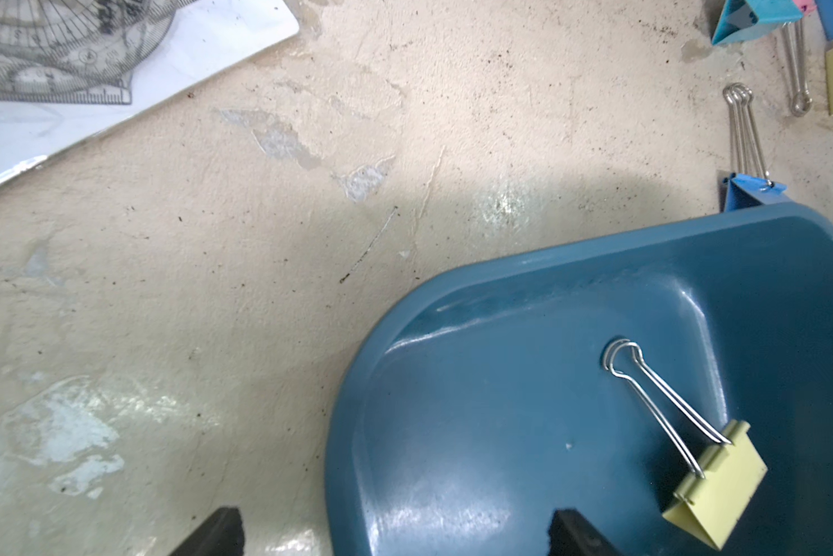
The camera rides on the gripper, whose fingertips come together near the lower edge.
Quick one: gripper-relative move to the blue clip at (756, 9), all three components, in metres? Return JSON. Use signs: + is right and up and forward.
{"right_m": 0.214, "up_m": 0.139, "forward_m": 0.219}
Which way should I jog the tool to line it up with the yellow binder clip at (711, 497), left or right? Return JSON.
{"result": "right"}
I need the approach-axis distance from the fingertips to the yellow binder clip at (711, 497). (Unit: metres) Return JSON.
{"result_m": 0.061}
